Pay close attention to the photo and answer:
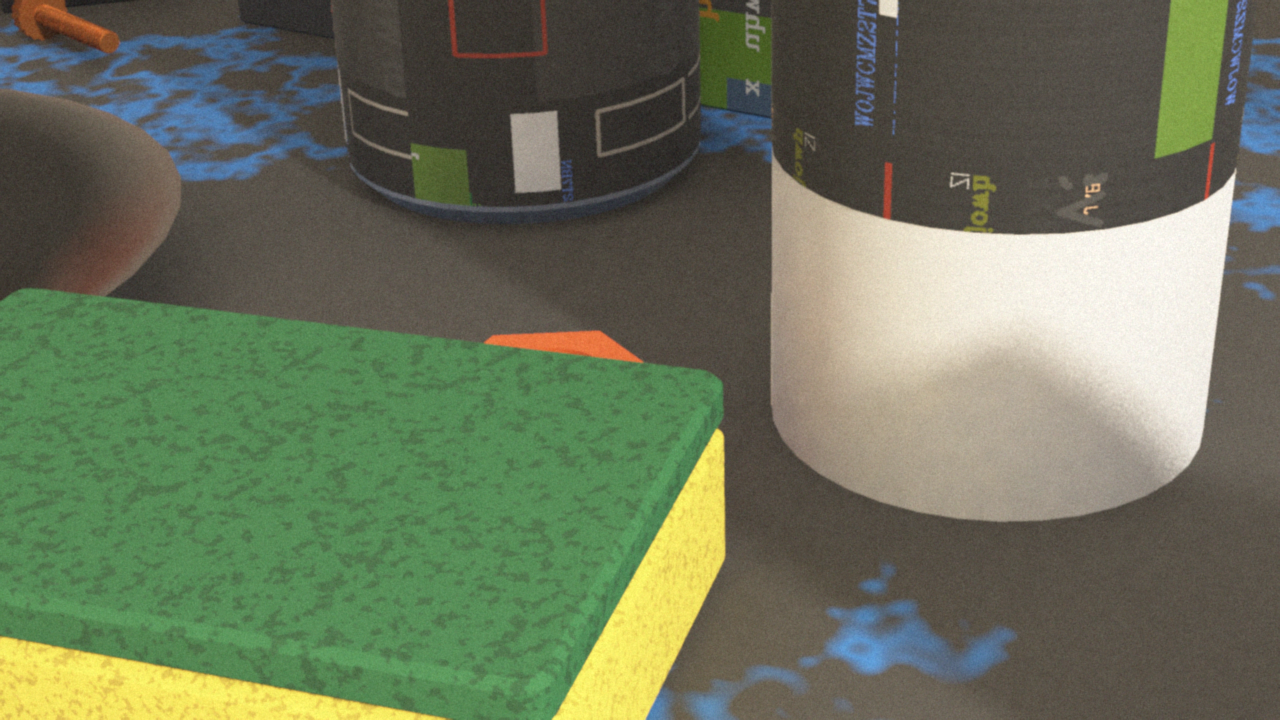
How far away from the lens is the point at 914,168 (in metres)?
0.221

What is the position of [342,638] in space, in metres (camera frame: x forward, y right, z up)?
(0.176, -0.028, -0.026)

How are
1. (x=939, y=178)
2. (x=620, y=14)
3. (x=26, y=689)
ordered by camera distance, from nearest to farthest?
(x=26, y=689), (x=939, y=178), (x=620, y=14)

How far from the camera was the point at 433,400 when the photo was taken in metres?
0.217

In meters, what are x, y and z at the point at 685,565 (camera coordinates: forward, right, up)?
(0.212, 0.005, -0.023)

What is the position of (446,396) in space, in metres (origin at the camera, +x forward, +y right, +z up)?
(0.217, -0.022, -0.004)

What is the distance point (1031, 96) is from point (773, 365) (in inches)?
2.46

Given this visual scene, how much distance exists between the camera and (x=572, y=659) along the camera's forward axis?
0.176 m

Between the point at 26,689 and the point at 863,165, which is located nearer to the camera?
the point at 26,689

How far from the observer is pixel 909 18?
0.213m

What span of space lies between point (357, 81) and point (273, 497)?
143mm

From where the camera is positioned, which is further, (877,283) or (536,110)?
(536,110)

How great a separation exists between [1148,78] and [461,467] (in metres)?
0.090

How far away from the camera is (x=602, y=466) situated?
202 millimetres

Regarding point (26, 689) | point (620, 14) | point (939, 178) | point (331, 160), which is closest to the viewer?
point (26, 689)

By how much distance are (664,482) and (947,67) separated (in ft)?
0.191

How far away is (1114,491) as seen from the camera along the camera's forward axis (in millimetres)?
240

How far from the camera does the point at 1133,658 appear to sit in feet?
0.700

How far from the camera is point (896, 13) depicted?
0.214m

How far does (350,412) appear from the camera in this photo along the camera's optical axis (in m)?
0.215

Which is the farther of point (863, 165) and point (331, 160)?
point (331, 160)

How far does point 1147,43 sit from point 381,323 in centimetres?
13.2

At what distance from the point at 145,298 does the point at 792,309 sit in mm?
117
